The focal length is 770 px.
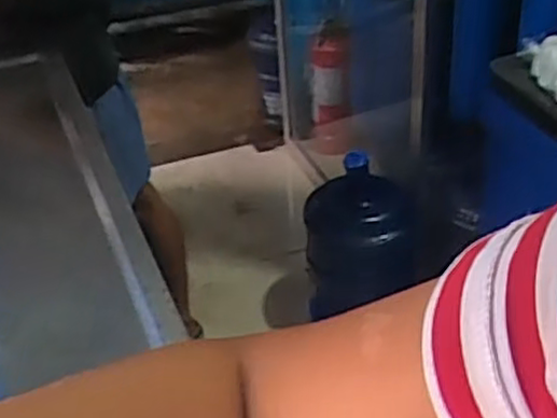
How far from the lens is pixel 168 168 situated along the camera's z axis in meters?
2.438

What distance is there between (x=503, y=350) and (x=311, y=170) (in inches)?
97.02

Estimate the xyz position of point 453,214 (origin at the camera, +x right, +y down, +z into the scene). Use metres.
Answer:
(0.403, 0.014, 1.753)

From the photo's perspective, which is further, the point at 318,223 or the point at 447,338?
the point at 318,223

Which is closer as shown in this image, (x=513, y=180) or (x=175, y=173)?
(x=513, y=180)

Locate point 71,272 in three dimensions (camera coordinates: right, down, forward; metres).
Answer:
(-0.205, 0.063, 0.776)

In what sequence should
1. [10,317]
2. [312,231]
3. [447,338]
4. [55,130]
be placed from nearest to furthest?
[447,338] → [10,317] → [55,130] → [312,231]

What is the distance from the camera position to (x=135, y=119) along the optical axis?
156.7 cm

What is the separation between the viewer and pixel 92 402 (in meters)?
0.322

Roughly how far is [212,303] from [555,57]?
115.4 cm

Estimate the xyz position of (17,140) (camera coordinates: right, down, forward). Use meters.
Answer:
(-0.402, -0.106, 1.212)

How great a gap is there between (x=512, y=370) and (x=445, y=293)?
4.3 cm

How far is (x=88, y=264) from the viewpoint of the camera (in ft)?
2.598

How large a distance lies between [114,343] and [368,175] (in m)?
1.054

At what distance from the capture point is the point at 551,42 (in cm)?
134.4

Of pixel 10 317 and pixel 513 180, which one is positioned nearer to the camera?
pixel 10 317

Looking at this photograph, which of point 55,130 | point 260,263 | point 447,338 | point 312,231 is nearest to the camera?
point 447,338

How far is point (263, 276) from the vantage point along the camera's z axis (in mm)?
2178

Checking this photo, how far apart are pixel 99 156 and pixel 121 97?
462 millimetres

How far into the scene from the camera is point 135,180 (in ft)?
5.453

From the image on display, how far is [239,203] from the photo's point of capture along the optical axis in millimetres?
2416

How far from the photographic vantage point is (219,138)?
2938 millimetres

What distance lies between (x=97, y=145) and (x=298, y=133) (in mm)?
1634
